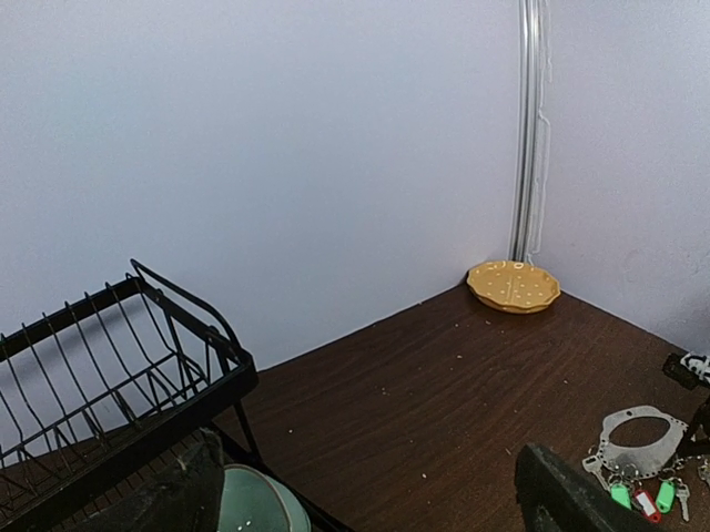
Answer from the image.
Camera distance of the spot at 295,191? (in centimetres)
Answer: ~49.8 cm
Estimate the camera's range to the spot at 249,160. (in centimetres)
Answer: ~44.5 cm
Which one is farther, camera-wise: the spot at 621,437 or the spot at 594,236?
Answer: The spot at 594,236
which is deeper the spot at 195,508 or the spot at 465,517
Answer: The spot at 465,517
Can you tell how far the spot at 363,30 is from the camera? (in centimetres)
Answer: ~46.0 cm
